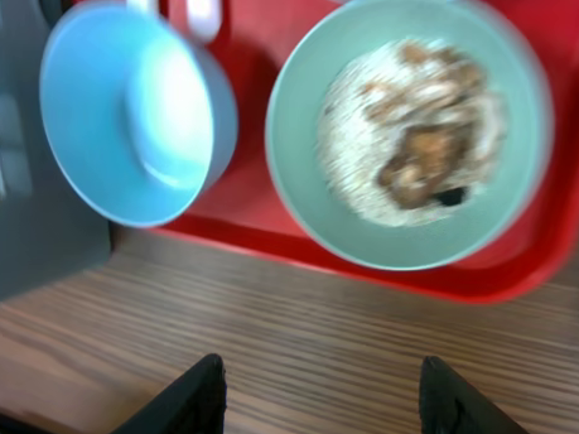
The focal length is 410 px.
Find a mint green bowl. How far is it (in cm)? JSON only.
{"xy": [374, 22], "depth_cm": 18.3}
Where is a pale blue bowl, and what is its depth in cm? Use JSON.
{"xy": [139, 174], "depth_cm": 27.7}
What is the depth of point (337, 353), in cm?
28.1
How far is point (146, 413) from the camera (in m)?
0.07
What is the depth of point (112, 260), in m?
0.33
